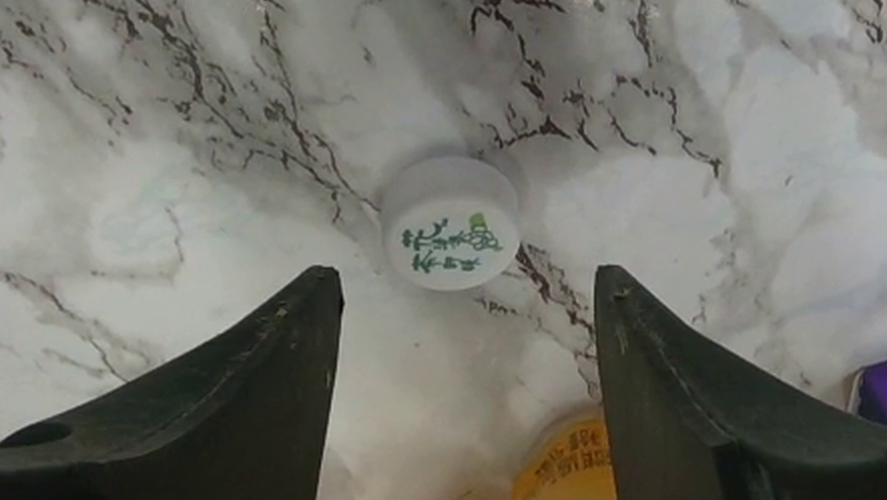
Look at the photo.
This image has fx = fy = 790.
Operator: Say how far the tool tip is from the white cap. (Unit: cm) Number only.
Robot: 1.7
